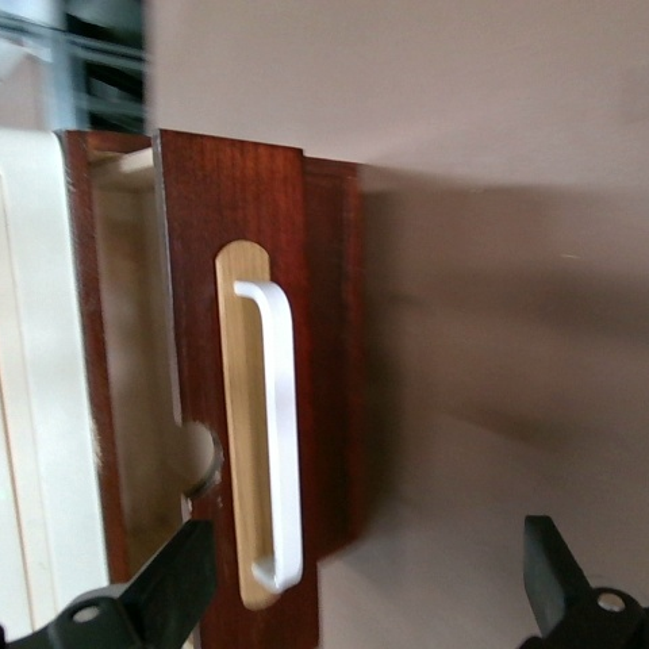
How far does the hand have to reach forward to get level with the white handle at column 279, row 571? Roughly 0.101 m.
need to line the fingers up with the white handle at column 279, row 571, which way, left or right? Left.
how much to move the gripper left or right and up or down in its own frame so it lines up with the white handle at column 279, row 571 Left: 0.054 m, down: 0.093 m.
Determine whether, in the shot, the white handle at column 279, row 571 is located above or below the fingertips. Below.
